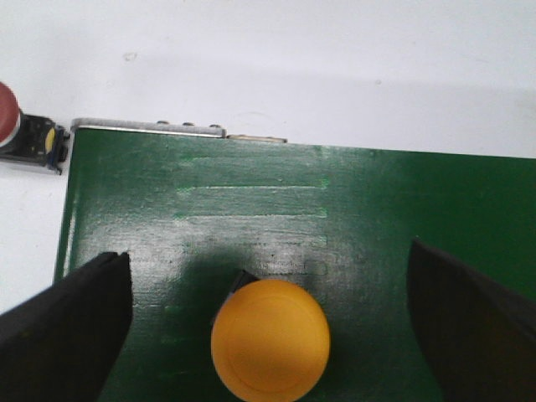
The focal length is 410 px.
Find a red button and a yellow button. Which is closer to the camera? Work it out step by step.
Red button: pixel (10, 112), depth ≈ 20.7 cm
Yellow button: pixel (270, 331), depth ≈ 13.3 cm
Depths: 13.3 < 20.7
Closer to the camera: yellow button
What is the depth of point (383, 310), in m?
0.20
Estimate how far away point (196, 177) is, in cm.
21.1
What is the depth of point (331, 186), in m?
0.21
